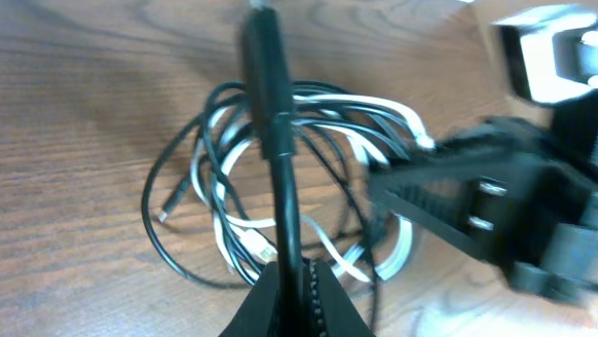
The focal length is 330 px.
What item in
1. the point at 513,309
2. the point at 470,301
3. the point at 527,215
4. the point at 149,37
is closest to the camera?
the point at 527,215

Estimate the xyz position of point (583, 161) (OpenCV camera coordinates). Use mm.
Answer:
(134, -3, 157)

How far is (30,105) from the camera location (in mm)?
263

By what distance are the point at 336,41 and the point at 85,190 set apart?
384mm

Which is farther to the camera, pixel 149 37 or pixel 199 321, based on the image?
pixel 149 37

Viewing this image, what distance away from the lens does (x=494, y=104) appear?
0.76 meters

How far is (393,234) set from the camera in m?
0.46

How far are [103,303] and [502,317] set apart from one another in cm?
60.5

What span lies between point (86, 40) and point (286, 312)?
330 millimetres

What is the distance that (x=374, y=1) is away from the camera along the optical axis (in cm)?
58.1

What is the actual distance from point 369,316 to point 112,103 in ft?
1.20

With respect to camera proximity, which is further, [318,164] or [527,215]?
[318,164]

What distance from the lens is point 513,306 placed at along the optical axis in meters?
0.59

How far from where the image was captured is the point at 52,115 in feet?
0.89

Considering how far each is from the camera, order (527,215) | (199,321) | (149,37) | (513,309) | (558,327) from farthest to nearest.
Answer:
(558,327), (513,309), (149,37), (199,321), (527,215)

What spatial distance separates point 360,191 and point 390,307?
0.501 ft

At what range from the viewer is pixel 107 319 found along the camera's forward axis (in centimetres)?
25.9

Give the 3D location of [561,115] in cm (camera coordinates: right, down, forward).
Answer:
(13.6, -2.7, 17.1)

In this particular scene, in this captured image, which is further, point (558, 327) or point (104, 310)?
point (558, 327)

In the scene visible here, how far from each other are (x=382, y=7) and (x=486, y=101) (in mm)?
333

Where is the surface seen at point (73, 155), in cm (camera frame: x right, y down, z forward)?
(-18.6, -1.1, 27.2)

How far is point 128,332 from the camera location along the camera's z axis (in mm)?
265

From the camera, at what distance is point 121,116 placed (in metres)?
0.30
